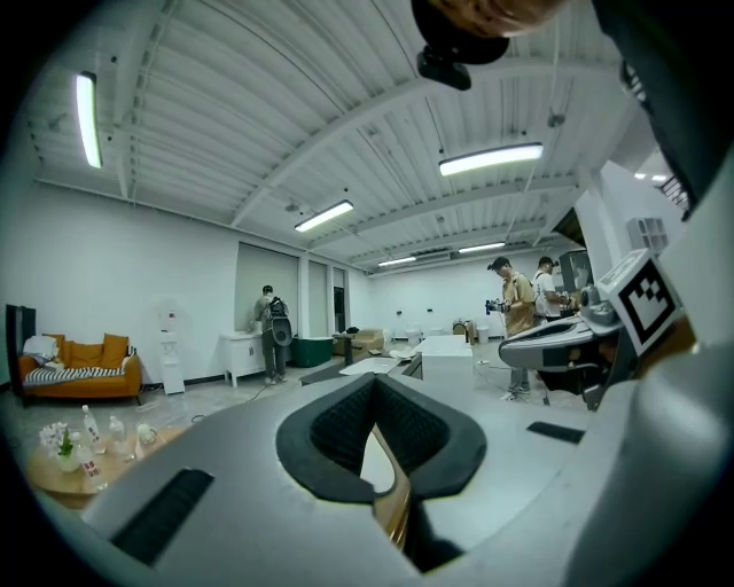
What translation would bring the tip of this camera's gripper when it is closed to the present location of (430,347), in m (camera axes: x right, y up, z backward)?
(0.780, -0.713, -2.072)

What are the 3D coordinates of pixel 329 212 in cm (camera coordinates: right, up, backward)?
(-58.5, 109.7, -227.7)

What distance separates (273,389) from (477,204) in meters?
4.485

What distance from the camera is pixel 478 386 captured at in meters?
1.897

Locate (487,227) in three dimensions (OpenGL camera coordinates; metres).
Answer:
(2.713, 1.473, -3.469)

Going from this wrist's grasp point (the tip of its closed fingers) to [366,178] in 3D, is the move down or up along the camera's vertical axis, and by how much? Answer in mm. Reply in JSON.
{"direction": "up", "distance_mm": 1552}

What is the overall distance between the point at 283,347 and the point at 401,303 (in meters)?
3.947

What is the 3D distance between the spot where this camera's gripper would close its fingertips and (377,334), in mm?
4042

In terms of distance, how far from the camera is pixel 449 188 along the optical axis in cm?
227.0

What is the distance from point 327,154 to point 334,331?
4.211m

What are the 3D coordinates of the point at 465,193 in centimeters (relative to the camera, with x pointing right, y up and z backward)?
(145.3, 151.9, -229.7)

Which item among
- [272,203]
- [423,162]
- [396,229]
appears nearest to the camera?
[423,162]

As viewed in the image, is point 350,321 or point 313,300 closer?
point 313,300

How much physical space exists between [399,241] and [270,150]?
3.439 m

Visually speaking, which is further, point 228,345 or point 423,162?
point 228,345

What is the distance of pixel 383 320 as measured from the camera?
5888 millimetres

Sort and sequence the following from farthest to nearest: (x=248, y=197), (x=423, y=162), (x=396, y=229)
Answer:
(x=396, y=229)
(x=248, y=197)
(x=423, y=162)

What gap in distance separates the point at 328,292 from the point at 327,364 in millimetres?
2044

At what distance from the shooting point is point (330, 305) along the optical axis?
480.5 cm

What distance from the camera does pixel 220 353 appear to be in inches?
87.91

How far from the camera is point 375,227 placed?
315.3cm

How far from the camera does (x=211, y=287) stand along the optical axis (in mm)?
2248

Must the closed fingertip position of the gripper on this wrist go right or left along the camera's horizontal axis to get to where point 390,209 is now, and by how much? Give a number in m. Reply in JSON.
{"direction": "right", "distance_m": 0.324}

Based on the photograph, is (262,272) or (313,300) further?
(313,300)

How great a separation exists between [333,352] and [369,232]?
303.2 cm

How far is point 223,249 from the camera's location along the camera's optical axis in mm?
2445

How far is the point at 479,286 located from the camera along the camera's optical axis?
180.40 inches
